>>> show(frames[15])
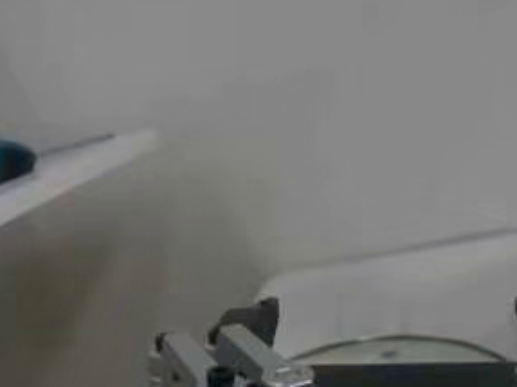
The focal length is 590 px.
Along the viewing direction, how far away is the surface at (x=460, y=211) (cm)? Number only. 66.7
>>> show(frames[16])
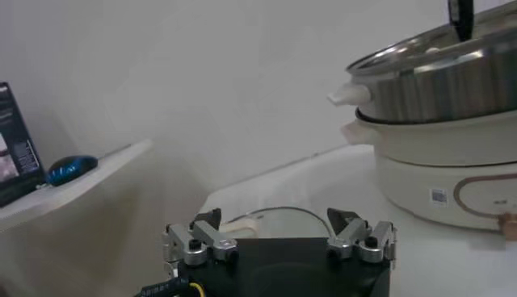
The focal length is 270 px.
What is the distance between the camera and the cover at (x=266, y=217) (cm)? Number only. 51.8
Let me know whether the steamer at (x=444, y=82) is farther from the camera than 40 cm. no
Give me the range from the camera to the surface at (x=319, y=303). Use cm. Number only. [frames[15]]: 62.1
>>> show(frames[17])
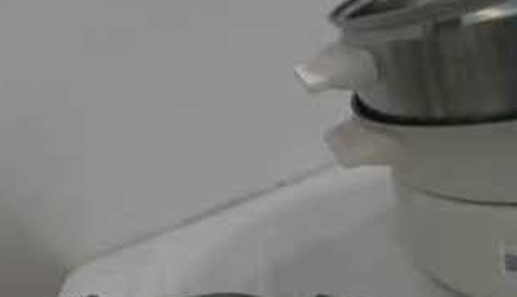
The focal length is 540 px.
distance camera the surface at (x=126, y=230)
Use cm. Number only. 73.9
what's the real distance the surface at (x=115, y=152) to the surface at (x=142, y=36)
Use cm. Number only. 15.6
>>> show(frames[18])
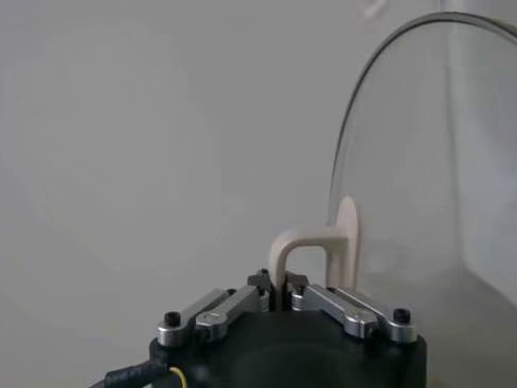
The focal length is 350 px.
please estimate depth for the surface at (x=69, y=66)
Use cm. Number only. 58.6
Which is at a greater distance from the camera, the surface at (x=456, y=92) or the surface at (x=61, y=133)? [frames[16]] surface at (x=61, y=133)
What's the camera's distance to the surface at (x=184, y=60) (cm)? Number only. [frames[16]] 66.9
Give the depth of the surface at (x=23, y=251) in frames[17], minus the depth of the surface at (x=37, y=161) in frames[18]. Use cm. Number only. 10.8
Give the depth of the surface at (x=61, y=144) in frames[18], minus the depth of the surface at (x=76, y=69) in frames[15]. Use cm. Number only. -14.6
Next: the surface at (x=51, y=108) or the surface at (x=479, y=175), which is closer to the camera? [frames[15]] surface at (x=479, y=175)
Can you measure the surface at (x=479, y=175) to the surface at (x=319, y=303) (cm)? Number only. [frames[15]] 23.3
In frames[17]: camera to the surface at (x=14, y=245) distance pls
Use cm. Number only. 72.3
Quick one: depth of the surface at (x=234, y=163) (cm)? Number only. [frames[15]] 73.0
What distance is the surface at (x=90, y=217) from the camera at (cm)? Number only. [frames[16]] 80.9
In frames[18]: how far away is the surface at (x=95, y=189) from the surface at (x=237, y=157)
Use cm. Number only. 26.4
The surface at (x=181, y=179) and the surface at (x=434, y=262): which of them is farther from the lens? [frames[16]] surface at (x=181, y=179)
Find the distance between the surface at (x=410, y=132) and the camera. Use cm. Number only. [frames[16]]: 30.4
